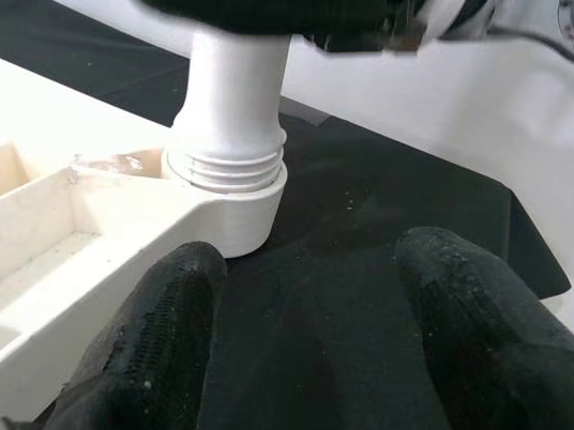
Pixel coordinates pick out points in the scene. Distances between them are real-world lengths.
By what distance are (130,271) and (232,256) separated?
0.251 feet

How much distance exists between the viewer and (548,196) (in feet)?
1.29

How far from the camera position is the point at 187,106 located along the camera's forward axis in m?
0.20

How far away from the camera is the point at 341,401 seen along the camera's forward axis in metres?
0.18

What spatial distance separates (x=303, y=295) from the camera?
0.23 m

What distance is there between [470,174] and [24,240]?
332 millimetres

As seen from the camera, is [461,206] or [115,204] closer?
[115,204]

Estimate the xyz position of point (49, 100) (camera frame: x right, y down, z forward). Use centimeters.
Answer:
(-13.7, -6.7, 24.8)

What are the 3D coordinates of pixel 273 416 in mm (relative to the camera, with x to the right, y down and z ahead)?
(-5, 80, 174)

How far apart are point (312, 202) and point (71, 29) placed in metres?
0.37

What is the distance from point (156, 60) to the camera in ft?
1.50

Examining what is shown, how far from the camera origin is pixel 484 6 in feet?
0.56

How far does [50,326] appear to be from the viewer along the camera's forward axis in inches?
5.14

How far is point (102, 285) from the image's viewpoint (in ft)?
0.49

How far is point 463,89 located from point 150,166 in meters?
0.29

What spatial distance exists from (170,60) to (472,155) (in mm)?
322

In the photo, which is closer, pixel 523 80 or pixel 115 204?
pixel 115 204

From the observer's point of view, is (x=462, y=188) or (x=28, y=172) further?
(x=462, y=188)

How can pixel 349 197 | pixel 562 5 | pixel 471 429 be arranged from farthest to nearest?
1. pixel 349 197
2. pixel 562 5
3. pixel 471 429

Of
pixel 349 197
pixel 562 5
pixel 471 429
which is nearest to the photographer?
pixel 471 429

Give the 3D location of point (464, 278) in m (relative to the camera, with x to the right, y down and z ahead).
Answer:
(0.030, 0.011, 0.074)

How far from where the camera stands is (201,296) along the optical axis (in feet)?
0.28
